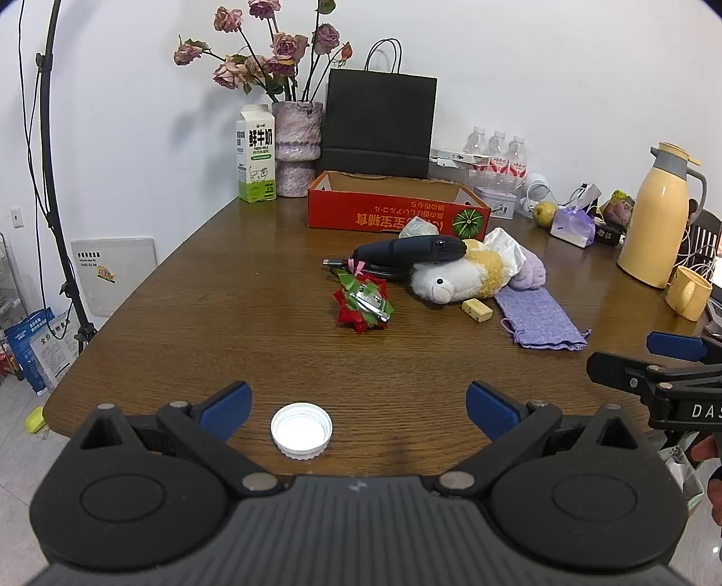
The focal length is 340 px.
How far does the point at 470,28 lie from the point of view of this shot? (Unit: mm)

about 651 millimetres

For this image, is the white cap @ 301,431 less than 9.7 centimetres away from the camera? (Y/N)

N

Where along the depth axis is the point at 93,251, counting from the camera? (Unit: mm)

about 938 millimetres

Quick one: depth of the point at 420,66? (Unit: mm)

about 720 millimetres

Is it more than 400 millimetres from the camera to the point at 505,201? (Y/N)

Y

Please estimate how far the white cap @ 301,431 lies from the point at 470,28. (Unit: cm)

about 99.6 centimetres

